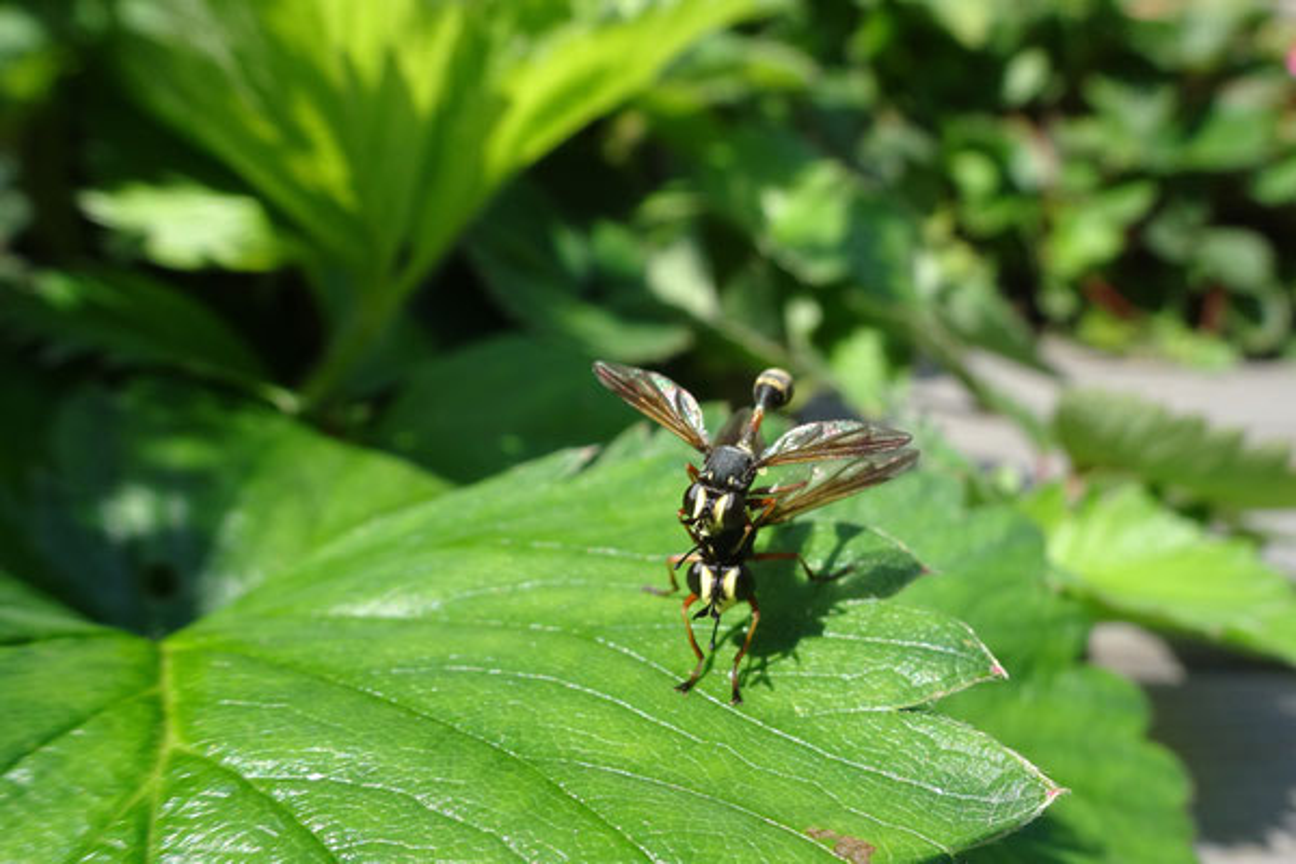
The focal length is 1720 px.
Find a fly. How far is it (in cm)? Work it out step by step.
Position in the image: (733, 491)
Endpoints: (677, 685), (789, 374)
Span in the image = √((789 − 677)² + (685 − 374)²) = 331 px
True span ≈ 1.2 cm
Depth = focal length × true span / span in the image = 1720 × 1.2 / 331 = 6.2 cm
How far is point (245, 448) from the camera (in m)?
0.091
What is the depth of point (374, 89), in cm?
8.7
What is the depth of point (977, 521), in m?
0.078
